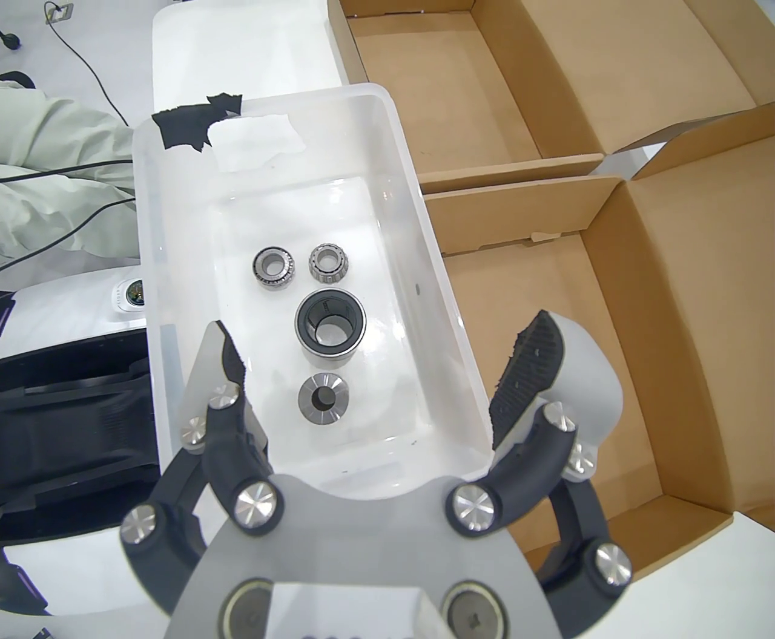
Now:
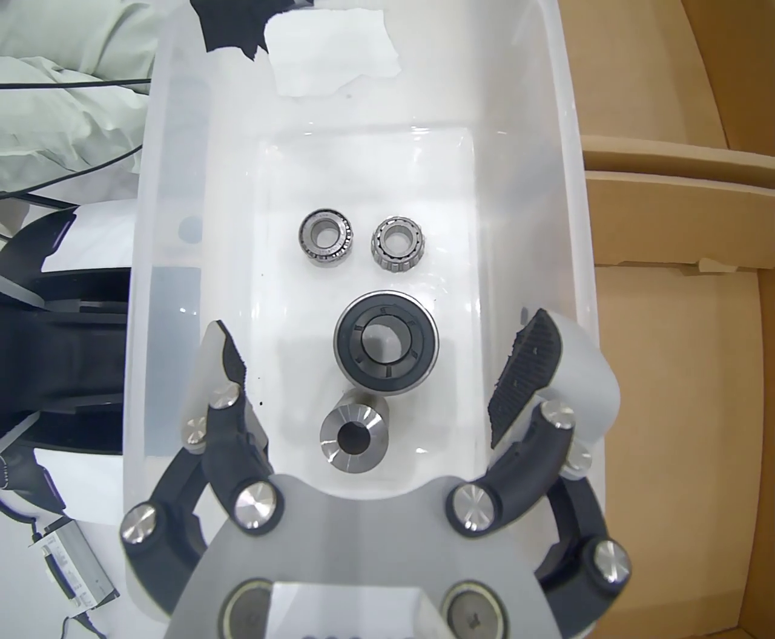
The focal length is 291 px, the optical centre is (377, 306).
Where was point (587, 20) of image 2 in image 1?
[430, 91]
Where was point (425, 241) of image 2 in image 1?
[348, 257]
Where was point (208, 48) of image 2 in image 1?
[166, 147]
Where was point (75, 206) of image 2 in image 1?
[10, 292]
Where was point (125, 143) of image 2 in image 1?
[64, 224]
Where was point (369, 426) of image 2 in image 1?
[333, 386]
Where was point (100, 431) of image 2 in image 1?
[68, 515]
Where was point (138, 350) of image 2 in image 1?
[156, 353]
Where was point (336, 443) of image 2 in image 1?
[311, 405]
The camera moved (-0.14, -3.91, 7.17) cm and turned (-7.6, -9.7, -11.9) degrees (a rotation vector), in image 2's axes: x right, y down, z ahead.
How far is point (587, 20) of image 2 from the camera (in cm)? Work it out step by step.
Match in image 1: (430, 91)
Lens distortion: too large to triangulate
Depth by eye ≈ 21.5 cm
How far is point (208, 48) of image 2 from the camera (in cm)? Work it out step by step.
Match in image 1: (166, 147)
Lens distortion: too large to triangulate
Depth by eye ≈ 15.2 cm
